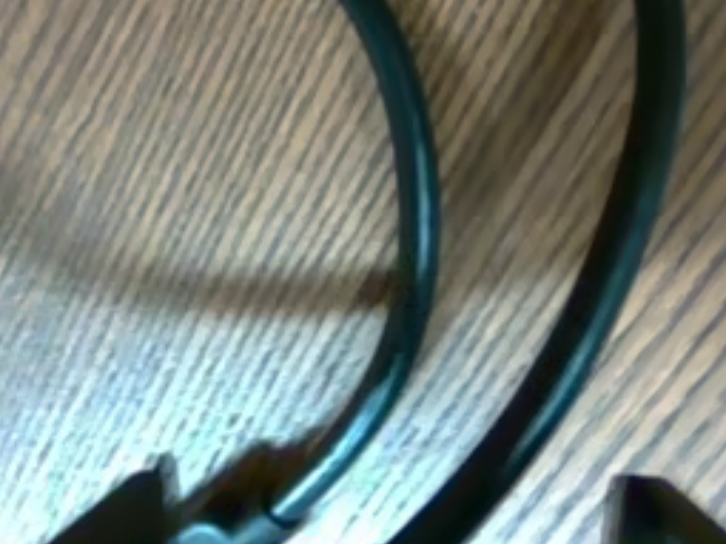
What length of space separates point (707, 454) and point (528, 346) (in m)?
0.027

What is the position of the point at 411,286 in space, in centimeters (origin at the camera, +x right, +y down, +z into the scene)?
(0.7, 0.2, 12.5)

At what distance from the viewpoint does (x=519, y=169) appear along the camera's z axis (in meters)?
0.119

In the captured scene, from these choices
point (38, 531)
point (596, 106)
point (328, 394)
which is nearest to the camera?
point (596, 106)

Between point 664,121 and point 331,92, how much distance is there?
45 mm

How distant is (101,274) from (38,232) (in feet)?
0.041

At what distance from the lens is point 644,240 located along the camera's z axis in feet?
0.363

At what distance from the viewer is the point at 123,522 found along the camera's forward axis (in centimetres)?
8.2

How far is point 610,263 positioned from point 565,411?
2.0cm

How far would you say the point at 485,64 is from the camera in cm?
11.7

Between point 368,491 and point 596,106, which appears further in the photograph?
point 368,491

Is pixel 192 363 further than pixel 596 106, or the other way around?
pixel 192 363

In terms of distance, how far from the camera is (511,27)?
11.5cm

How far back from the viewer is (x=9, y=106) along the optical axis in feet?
0.471

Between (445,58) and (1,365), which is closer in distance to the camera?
(445,58)

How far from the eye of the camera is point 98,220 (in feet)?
0.470

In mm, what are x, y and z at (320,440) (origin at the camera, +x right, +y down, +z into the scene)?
(-6, 24, 140)

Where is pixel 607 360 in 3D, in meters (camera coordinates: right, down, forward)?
(0.032, 0.011, 0.122)

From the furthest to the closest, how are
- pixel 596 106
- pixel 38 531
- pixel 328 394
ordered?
1. pixel 38 531
2. pixel 328 394
3. pixel 596 106

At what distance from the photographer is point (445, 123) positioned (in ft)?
0.398

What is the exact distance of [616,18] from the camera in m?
0.110

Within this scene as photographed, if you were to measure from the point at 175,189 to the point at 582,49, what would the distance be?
0.062 metres
